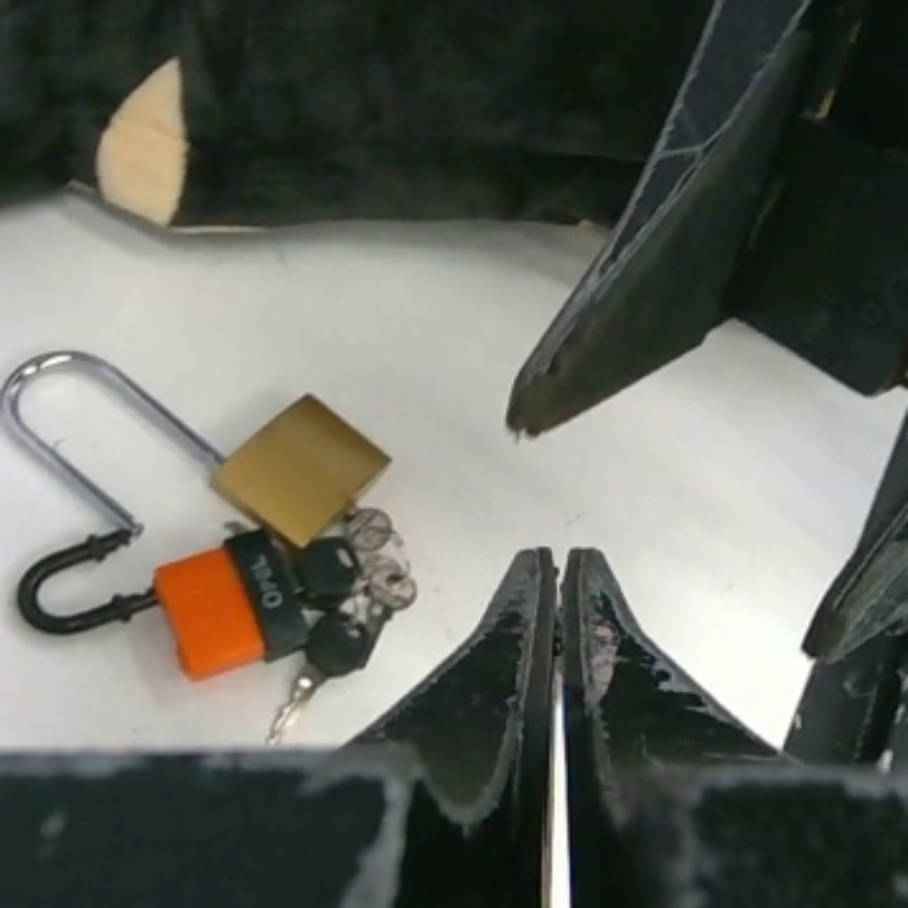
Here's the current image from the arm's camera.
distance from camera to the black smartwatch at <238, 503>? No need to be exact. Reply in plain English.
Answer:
I don't see the black smartwatch anywhere in the frame.
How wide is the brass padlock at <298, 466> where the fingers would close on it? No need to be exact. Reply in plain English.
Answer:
The brass padlock at <298, 466> has a width of 48 millimeters.
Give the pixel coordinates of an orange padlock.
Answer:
<209, 606>
